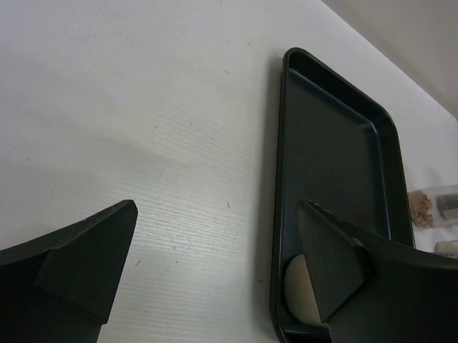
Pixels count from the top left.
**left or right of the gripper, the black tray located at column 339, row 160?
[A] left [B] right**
B

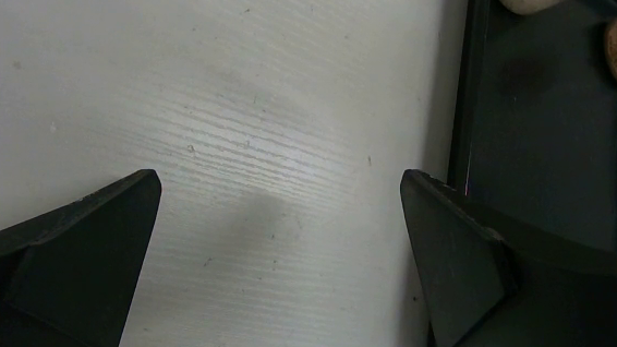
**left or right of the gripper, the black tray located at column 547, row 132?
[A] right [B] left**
A

